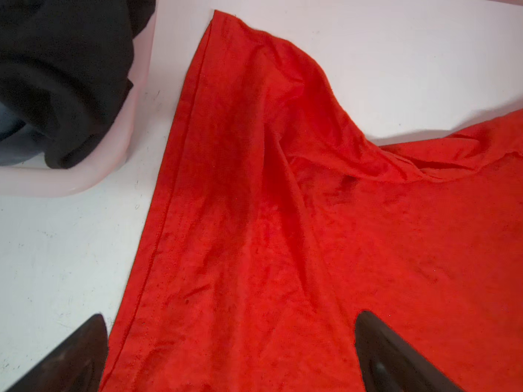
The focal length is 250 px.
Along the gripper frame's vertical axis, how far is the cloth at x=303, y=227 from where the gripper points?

Down by 4.0 centimeters

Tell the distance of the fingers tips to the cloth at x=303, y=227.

About 14.6 centimeters

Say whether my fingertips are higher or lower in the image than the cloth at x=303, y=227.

Lower

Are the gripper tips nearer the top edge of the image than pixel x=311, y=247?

No

